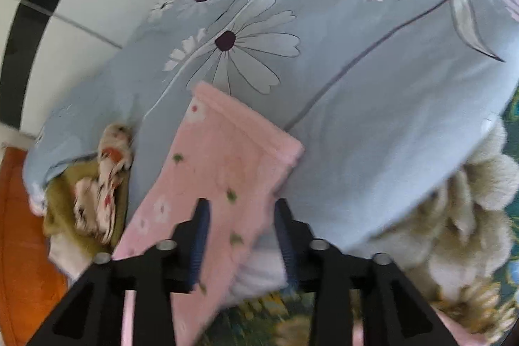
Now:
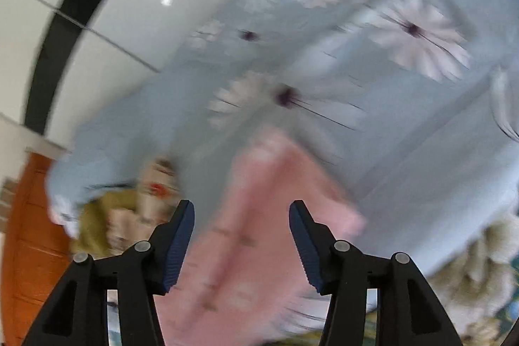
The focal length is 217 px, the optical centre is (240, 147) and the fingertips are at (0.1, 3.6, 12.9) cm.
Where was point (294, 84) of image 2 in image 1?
[234, 27]
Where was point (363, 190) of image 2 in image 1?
[299, 114]
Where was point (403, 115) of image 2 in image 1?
[345, 35]
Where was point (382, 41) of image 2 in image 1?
out of view
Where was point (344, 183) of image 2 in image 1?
[281, 112]
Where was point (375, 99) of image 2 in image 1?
[313, 26]
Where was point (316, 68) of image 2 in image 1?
[255, 9]
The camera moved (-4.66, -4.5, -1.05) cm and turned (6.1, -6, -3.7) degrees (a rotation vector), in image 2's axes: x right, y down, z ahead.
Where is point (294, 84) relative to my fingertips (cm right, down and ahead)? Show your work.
Match in image 1: (234, 27)
Lens distortion: too large to triangulate
Depth ≈ 29.1 cm
Right of the camera ≈ 7.7 cm
Down from the camera ≈ -9.0 cm
Offset = (right, down, depth) − fingertips = (7.7, -9.0, 29.1) − (0.1, 3.6, 12.9) = (7.6, -12.6, 16.2) cm
Between the fingers? no
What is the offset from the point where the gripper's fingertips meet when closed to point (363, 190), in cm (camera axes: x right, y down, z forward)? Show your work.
Match in image 1: (299, 114)
Lens distortion: too large to triangulate
Depth ≈ 17.7 cm
Right of the camera ≈ 11.6 cm
Down from the camera ≈ 4.1 cm
Offset = (right, down, depth) − fingertips = (11.6, 4.1, 17.7) − (0.1, 3.6, 12.9) = (11.5, 0.5, 4.8) cm
Between the fingers? no
